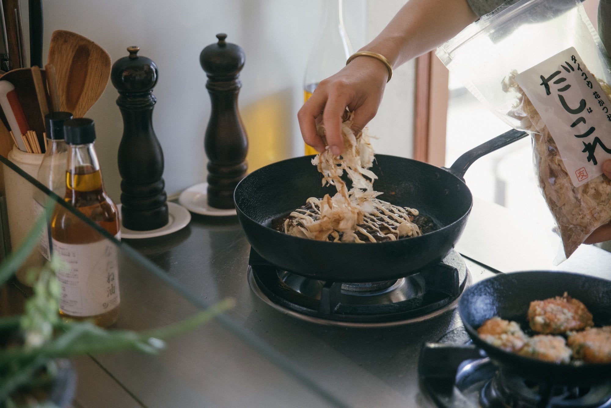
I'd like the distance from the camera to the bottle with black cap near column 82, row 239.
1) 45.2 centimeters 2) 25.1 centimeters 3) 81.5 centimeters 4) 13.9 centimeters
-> 3
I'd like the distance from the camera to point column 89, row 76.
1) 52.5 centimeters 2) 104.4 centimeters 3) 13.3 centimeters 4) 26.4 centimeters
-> 2
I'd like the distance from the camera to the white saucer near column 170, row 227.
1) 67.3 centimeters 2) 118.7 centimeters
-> 2
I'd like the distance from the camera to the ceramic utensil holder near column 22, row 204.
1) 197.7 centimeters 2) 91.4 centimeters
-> 2
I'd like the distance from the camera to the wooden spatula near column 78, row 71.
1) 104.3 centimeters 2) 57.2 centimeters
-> 1
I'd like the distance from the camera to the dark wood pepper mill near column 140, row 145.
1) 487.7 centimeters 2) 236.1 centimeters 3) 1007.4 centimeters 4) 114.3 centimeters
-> 4
